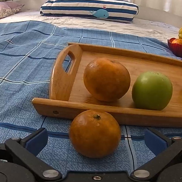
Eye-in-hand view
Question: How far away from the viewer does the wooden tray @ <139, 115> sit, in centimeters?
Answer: That's 19cm.

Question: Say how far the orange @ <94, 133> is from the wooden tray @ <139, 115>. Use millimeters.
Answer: approx 76mm

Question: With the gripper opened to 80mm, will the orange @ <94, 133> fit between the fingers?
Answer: Yes.

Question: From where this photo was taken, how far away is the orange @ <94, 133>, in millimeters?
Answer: Approximately 141mm.

